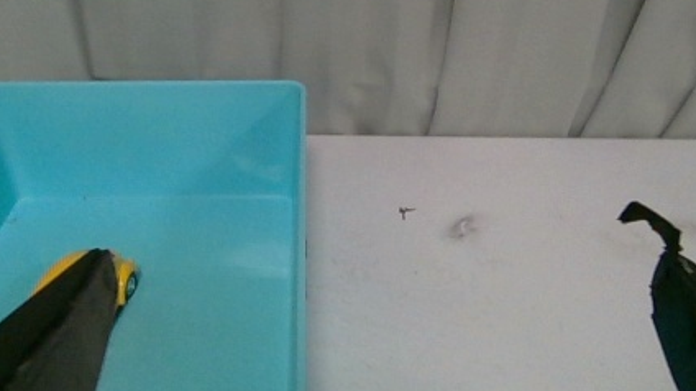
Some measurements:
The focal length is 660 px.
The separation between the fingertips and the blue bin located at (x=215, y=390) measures 0.316 metres.
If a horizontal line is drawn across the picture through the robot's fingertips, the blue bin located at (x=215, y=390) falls below it.
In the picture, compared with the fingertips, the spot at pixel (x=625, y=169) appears higher.
